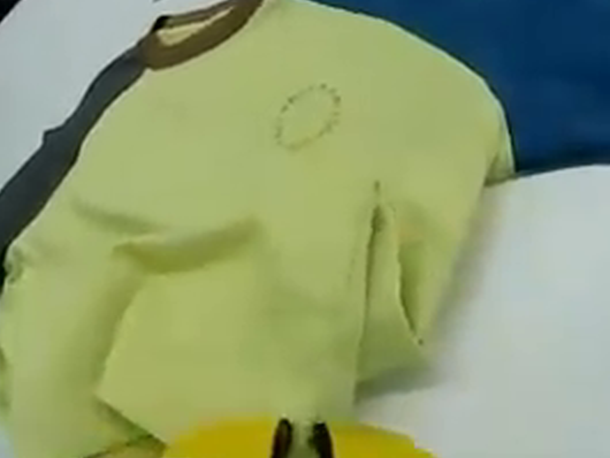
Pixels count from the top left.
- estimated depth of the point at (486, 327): 13.6 cm.
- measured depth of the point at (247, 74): 24.5 cm.
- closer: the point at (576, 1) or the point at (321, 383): The point at (321, 383).
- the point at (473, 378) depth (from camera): 13.1 cm.
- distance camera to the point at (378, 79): 19.3 cm.
